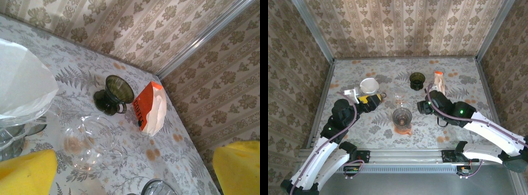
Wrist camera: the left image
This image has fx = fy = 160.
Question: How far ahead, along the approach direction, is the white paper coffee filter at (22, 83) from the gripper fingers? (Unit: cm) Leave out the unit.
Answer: 12.3

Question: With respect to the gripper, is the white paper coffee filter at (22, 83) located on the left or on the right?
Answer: left

